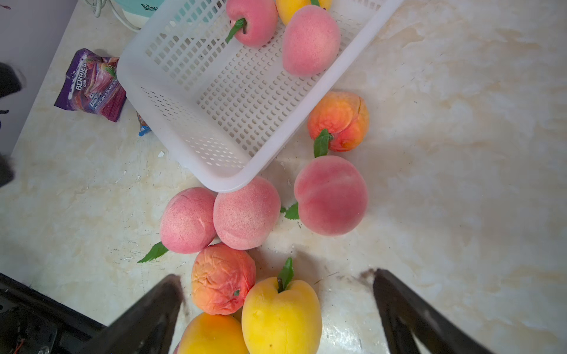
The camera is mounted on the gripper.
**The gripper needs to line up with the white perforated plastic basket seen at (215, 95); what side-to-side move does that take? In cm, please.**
11.0cm to the left

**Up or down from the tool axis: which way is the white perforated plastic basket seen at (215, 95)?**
up

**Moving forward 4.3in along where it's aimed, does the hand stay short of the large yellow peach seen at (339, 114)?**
yes

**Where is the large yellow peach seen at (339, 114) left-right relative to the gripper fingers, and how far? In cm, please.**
6.7cm to the right

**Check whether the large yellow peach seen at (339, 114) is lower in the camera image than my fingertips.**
no

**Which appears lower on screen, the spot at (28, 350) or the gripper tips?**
the spot at (28, 350)

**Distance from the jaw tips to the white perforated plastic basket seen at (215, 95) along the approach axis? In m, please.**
0.302m

